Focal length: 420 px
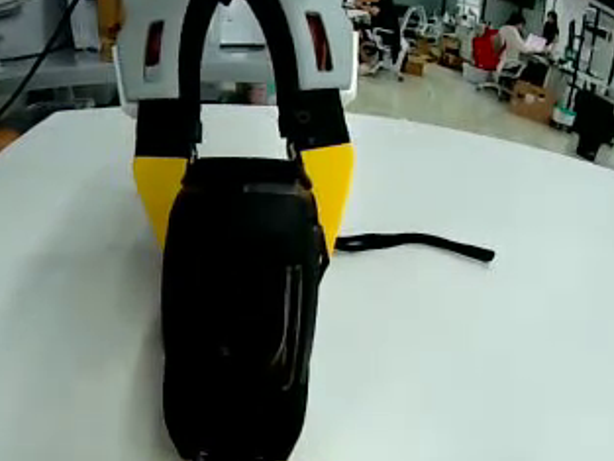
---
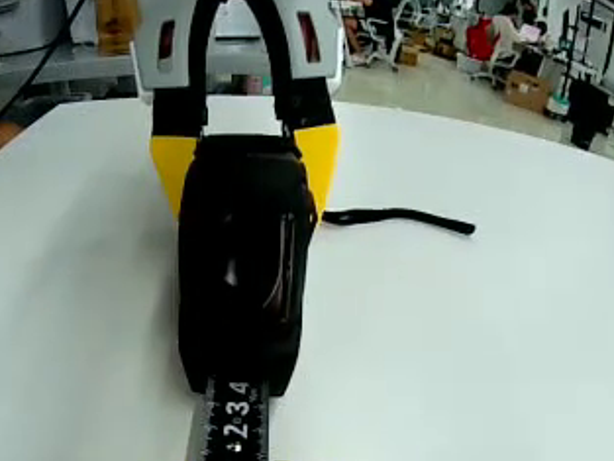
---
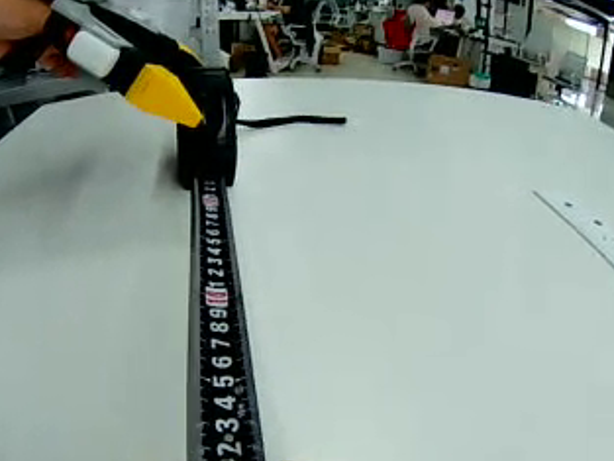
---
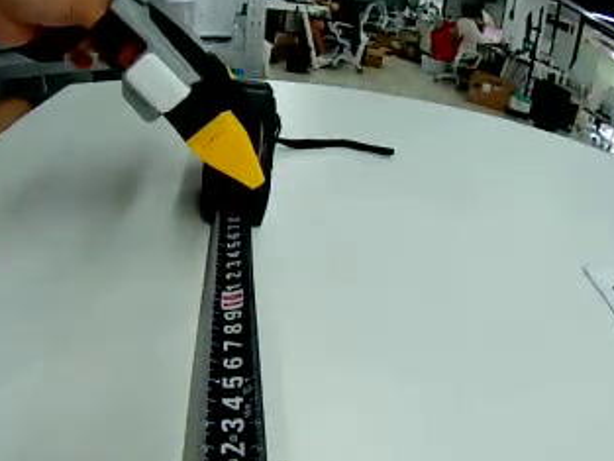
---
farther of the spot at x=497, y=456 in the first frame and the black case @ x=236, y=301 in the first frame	The spot at x=497, y=456 in the first frame
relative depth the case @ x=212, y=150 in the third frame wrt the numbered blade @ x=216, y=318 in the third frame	112mm
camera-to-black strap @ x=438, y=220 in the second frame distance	277mm
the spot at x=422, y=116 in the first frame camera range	3136mm
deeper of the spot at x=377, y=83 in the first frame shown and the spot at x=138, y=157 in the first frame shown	The spot at x=377, y=83 in the first frame shown
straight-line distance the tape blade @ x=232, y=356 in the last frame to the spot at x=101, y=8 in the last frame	196mm
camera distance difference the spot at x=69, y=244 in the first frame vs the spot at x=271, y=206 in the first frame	111mm
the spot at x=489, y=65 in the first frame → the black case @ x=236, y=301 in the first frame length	5186mm
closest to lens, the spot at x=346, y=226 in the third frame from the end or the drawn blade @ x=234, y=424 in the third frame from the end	The drawn blade @ x=234, y=424 in the third frame from the end
